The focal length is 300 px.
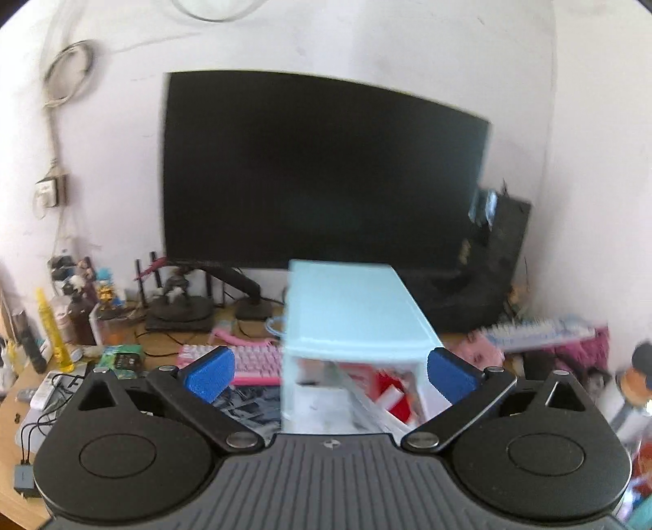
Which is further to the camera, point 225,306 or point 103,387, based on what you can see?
point 225,306

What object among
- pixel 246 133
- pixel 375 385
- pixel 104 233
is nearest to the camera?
pixel 375 385

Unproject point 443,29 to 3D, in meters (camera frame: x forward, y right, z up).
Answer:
(0.632, 0.331, 0.751)

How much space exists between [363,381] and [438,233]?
362 mm

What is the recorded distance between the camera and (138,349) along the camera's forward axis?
1.779 feet

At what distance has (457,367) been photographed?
0.116 meters

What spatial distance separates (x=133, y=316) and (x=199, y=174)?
507 millimetres

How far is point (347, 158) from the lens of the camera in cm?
47.2

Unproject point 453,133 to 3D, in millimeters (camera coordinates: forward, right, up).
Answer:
(477, 219, 268)

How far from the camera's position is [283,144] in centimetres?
44.2

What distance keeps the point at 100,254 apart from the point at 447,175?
0.958m

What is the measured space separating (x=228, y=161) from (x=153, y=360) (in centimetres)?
46.9

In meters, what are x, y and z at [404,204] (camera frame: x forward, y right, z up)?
(0.528, 0.127, 0.139)

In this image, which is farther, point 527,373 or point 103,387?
point 527,373

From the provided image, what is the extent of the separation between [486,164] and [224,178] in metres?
0.807

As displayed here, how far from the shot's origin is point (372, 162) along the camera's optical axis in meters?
0.482

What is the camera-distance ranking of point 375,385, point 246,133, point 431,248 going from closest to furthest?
point 375,385 → point 246,133 → point 431,248

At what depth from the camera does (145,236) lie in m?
0.741

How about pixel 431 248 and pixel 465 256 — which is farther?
pixel 465 256

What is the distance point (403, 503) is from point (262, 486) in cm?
2.5

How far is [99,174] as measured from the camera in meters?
0.631

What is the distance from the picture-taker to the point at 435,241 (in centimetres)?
57.7

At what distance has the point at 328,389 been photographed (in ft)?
0.971
